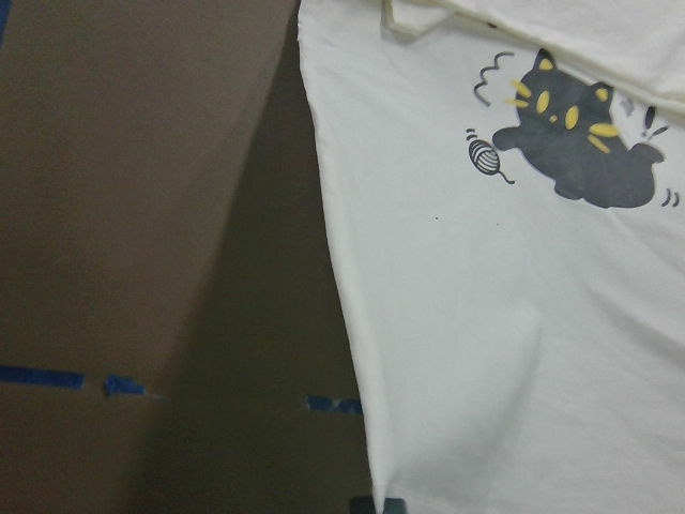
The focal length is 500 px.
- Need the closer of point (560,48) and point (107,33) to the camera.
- Point (107,33)
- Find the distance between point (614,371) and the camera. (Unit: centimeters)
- 37.6 cm
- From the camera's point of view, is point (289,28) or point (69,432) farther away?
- Point (289,28)
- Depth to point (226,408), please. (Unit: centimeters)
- 33.1 cm
